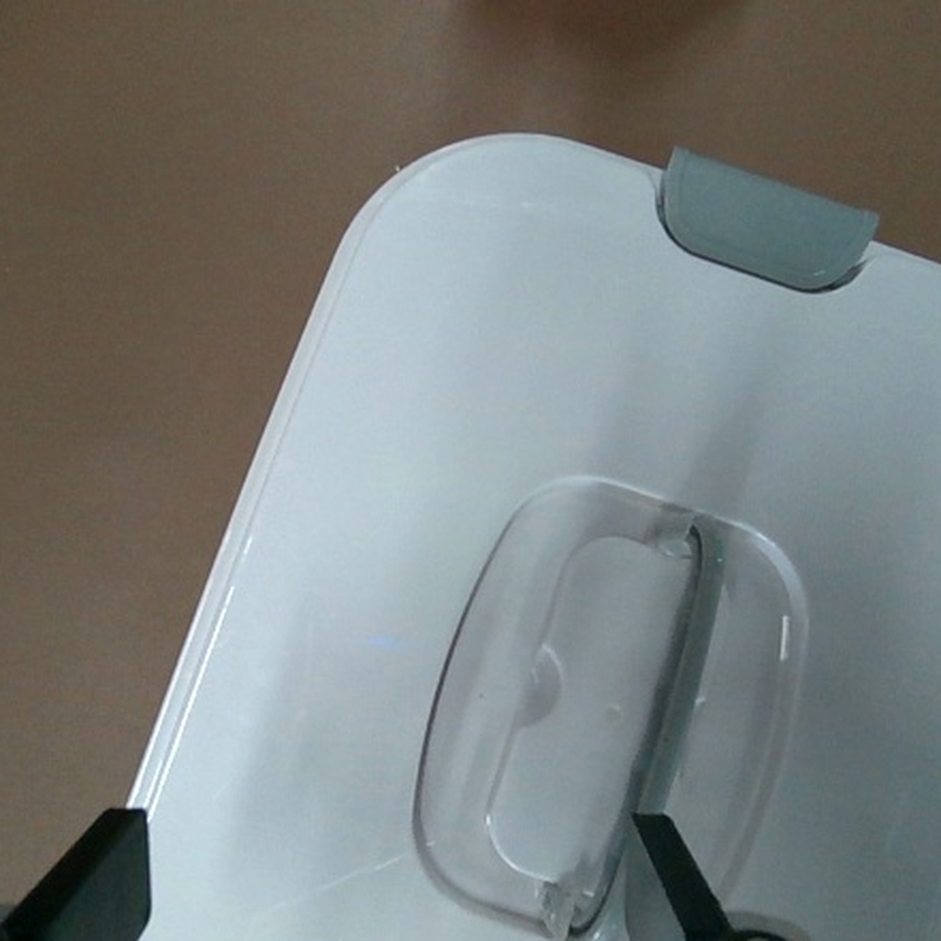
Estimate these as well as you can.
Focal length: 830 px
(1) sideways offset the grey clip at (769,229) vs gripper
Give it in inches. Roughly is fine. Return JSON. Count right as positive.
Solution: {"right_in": 4}
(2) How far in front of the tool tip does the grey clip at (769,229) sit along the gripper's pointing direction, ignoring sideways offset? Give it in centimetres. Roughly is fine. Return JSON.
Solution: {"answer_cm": 10}
